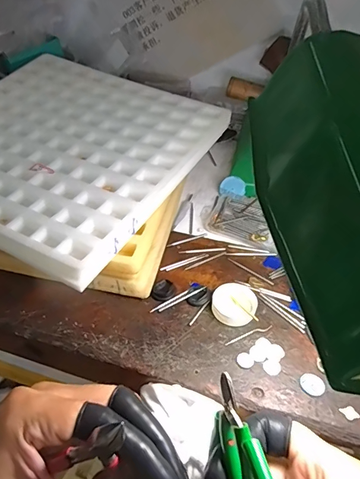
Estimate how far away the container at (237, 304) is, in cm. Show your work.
Endpoints: (211, 304), (258, 304)
Physical size ≈ 3.6 cm
Size in the image = 258 - 211 = 47 px
Focal length ≈ 400 px
Distance from the camera = focal length · physical size / size in the image = 400 · 3.6 / 47 = 30.6 cm
